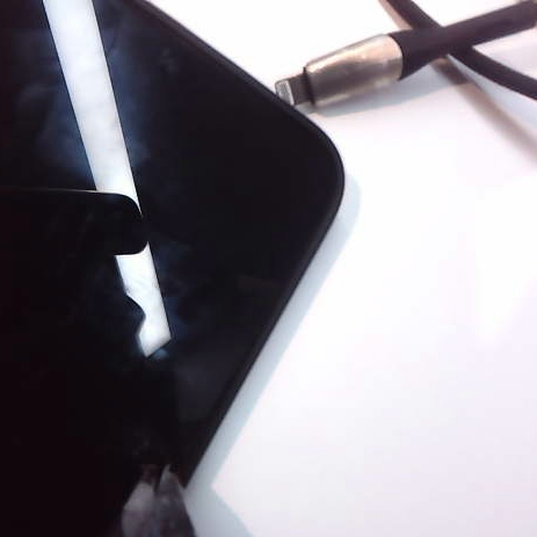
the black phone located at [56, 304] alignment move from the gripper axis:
Left 22 mm; up 20 mm.
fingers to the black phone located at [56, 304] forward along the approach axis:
27 mm.
